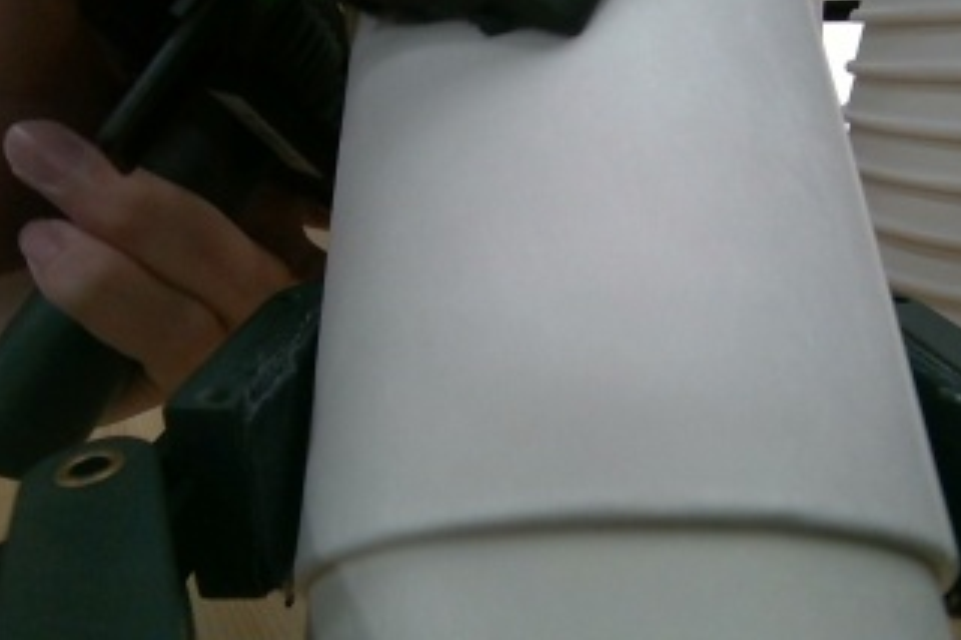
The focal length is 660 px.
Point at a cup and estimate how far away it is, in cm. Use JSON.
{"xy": [599, 265], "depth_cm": 6.0}
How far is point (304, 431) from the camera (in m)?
0.075
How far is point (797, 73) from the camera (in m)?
0.074
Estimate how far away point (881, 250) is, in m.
0.185
